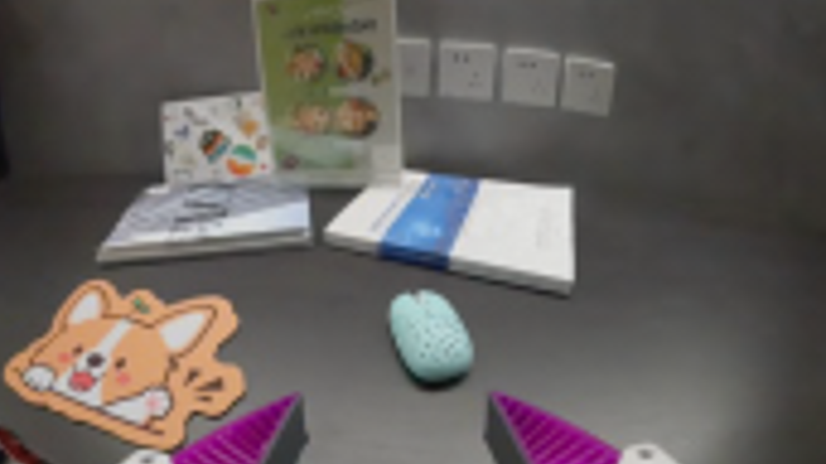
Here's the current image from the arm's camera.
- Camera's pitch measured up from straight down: 61°
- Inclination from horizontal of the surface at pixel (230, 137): 74°
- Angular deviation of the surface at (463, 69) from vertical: 1°
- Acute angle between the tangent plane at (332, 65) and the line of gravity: 1°
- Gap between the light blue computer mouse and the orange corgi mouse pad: 0.13 meters
